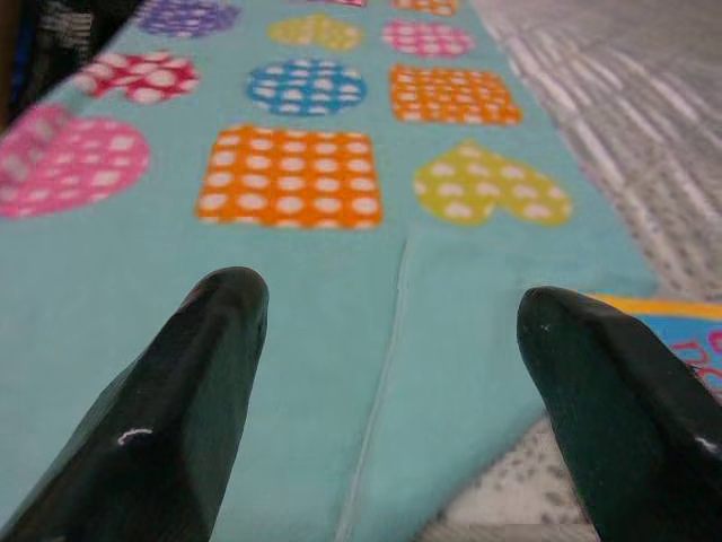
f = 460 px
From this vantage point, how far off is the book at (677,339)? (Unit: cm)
26.5 cm

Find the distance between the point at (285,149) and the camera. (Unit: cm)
37.7 cm

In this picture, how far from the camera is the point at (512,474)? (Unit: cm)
20.6 cm

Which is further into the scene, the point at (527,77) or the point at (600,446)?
the point at (527,77)

